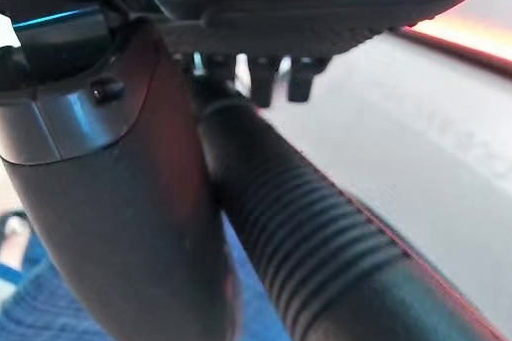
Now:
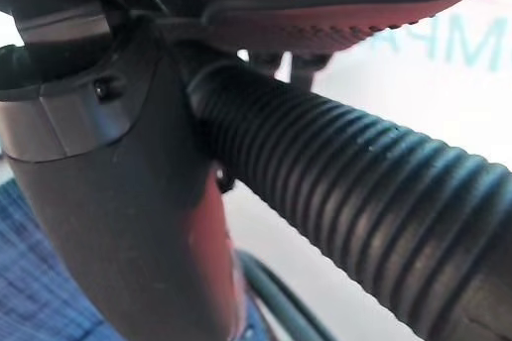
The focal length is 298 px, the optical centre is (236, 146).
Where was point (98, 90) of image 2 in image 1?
on the gripper
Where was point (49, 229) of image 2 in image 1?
on the gripper
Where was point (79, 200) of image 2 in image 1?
on the gripper
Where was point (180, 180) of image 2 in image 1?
on the gripper
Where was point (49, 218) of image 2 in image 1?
on the gripper
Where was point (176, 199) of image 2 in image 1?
on the gripper
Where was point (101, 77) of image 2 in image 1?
on the gripper
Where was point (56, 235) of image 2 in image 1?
on the gripper
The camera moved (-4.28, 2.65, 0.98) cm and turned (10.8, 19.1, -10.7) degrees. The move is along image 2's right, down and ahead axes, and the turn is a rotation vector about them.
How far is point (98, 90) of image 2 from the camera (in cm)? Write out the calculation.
In image 1: it moves with the camera, so can't triangulate
Estimated depth ≈ 5.5 cm
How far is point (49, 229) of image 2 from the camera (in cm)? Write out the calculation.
In image 1: it moves with the camera, so can't triangulate
Estimated depth ≈ 6.6 cm
